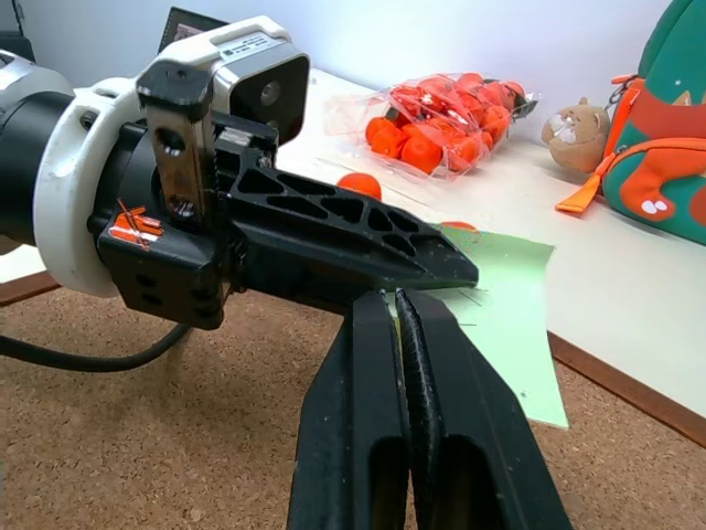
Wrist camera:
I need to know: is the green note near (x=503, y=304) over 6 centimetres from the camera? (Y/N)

Y

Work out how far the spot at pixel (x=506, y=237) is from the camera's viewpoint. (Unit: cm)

14.4 centimetres

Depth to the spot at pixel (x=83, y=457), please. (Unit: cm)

16.0 centimetres

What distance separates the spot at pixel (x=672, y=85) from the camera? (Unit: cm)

39.1 centimetres

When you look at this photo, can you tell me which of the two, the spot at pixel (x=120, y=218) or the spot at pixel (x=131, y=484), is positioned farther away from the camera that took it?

the spot at pixel (x=131, y=484)

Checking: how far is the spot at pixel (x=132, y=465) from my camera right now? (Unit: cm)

15.9 centimetres

